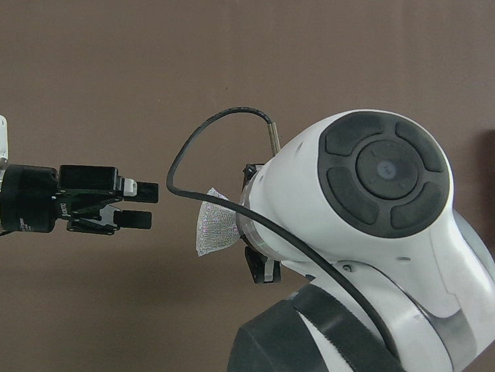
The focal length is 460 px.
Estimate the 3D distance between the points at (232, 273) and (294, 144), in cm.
60.3
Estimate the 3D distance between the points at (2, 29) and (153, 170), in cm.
40.4
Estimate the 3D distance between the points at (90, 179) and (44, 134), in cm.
46.5
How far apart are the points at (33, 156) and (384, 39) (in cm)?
71.1
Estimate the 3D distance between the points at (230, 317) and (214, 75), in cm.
45.9
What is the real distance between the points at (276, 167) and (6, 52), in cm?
79.1
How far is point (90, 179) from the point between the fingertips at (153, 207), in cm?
10.0
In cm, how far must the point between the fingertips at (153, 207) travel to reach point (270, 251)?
22.3
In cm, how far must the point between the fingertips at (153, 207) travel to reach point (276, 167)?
28.5
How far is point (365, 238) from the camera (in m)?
0.226
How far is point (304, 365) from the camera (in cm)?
24.2
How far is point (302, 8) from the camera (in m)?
0.895
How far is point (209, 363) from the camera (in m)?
0.818
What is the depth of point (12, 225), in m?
0.487
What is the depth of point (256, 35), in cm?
89.0
